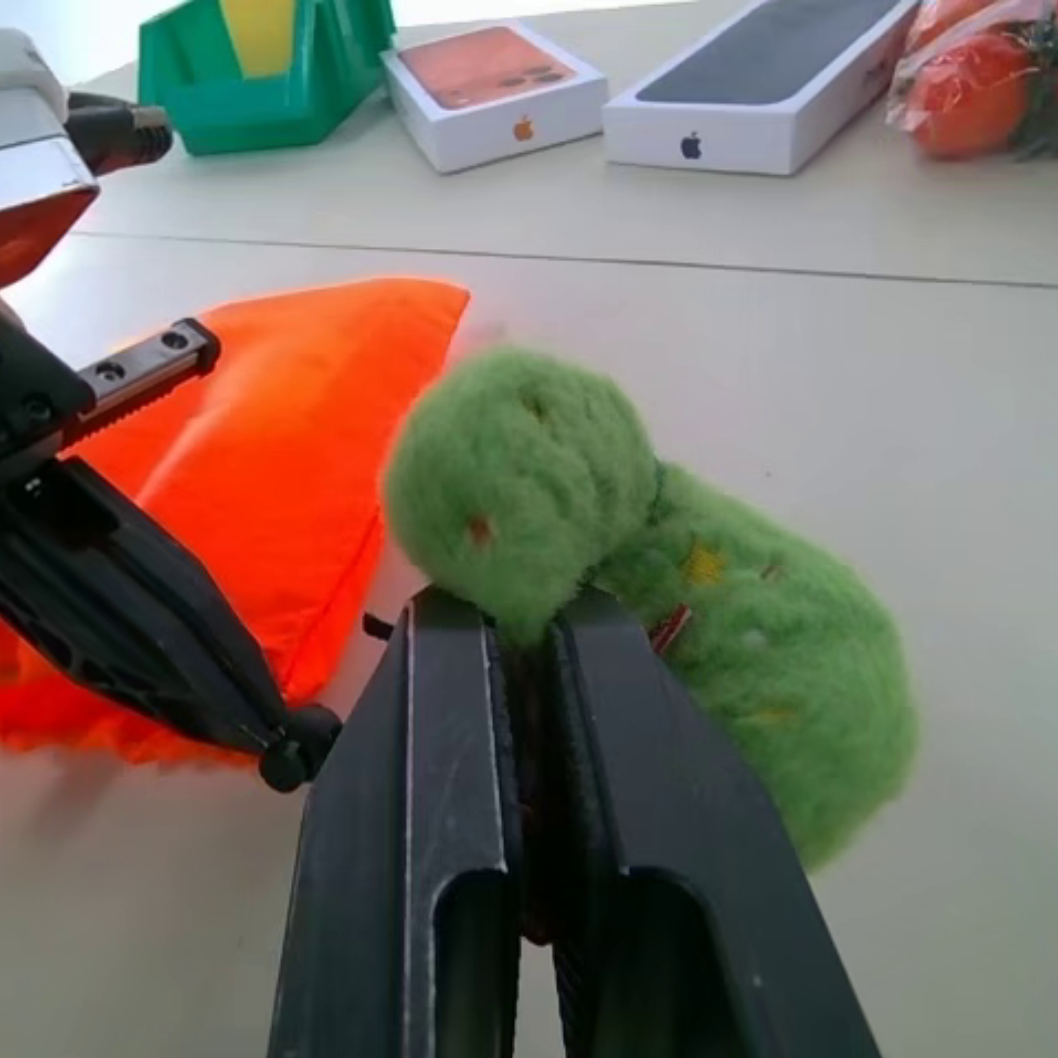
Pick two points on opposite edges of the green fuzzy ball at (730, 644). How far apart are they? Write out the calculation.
True size ≈ 6.8 cm
Edges: (420, 402), (904, 780)
Apparent size = sqrt((904 - 420)^2 + (780 - 402)^2) = 614 px
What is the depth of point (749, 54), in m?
0.42
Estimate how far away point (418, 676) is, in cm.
7.5
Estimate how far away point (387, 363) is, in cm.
27.0
